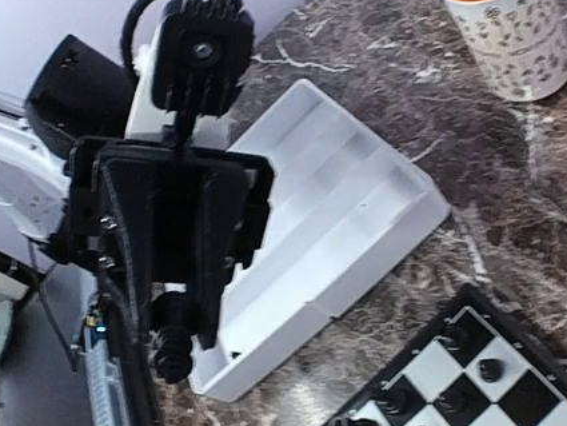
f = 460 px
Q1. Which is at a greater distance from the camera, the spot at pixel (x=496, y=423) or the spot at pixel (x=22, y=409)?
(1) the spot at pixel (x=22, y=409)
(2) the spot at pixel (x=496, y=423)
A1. (1) the spot at pixel (x=22, y=409)

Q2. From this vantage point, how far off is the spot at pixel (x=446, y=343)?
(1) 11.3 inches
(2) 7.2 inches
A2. (1) 11.3 inches

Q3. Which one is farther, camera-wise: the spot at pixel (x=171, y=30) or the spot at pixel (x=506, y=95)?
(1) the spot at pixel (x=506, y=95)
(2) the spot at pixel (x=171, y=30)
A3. (1) the spot at pixel (x=506, y=95)

